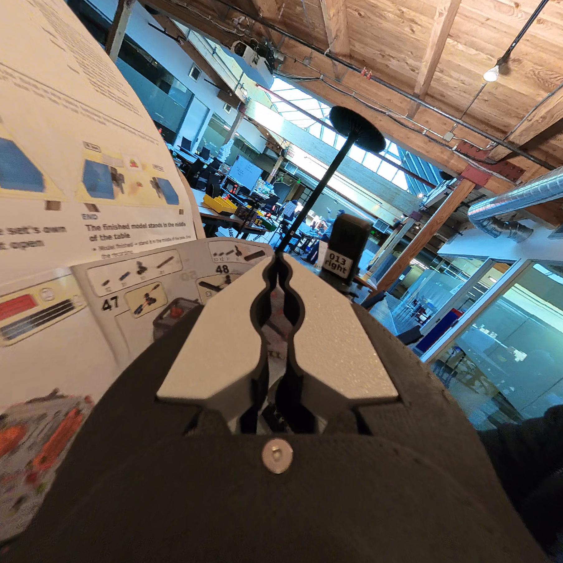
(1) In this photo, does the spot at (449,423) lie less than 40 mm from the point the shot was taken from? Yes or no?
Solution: No.
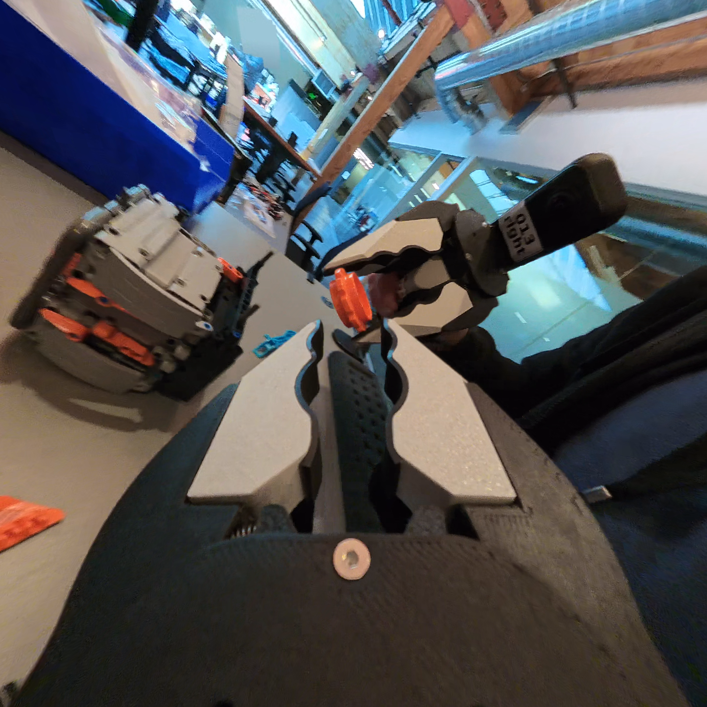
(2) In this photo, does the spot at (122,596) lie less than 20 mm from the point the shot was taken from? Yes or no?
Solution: No.
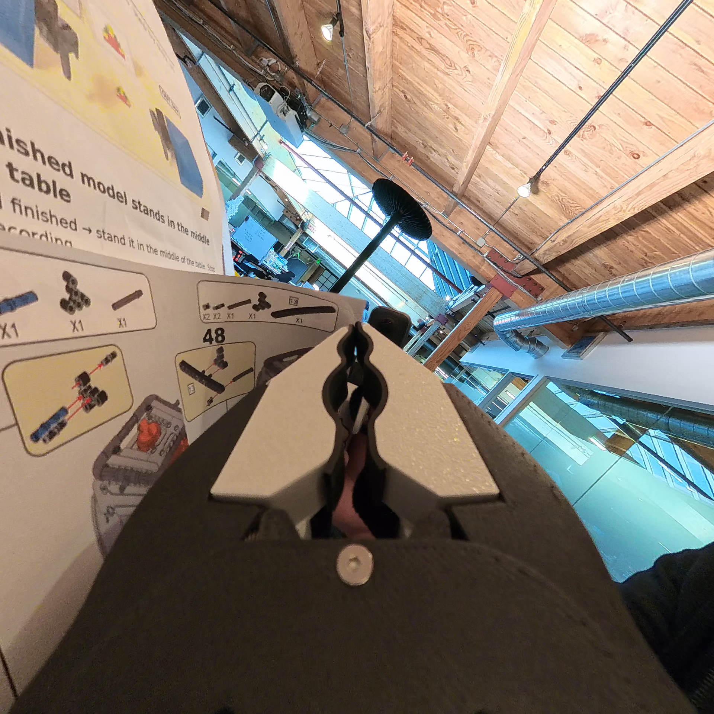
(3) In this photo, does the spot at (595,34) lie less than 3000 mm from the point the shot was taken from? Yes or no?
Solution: Yes.
